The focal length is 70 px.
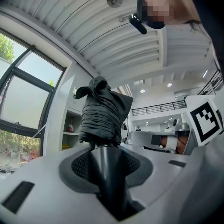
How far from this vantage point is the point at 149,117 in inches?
239.32

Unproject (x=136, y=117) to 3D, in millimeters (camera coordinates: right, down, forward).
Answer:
(2501, 560, 6668)

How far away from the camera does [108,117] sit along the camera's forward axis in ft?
0.323

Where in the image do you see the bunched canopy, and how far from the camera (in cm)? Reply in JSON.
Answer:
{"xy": [101, 114], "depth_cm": 9.7}

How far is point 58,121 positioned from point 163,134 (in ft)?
2.401

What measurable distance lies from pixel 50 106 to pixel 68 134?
0.752 m

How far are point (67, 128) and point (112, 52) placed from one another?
5.997 ft

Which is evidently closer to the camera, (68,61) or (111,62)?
(68,61)

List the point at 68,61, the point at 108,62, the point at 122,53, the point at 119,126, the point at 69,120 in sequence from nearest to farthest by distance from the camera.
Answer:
the point at 119,126
the point at 69,120
the point at 68,61
the point at 122,53
the point at 108,62

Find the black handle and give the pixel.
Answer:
(137, 24)

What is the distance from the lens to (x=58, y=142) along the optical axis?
0.415m

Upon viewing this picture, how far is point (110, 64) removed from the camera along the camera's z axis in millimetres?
1559

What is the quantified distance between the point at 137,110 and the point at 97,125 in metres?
7.171

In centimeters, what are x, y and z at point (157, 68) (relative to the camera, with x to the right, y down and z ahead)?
(119.7, -110.1, 138.1)

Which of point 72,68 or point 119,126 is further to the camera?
point 72,68

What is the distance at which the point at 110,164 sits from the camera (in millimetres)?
72

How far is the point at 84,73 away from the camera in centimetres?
144.3

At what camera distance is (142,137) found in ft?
0.450

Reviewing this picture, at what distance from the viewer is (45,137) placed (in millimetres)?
630
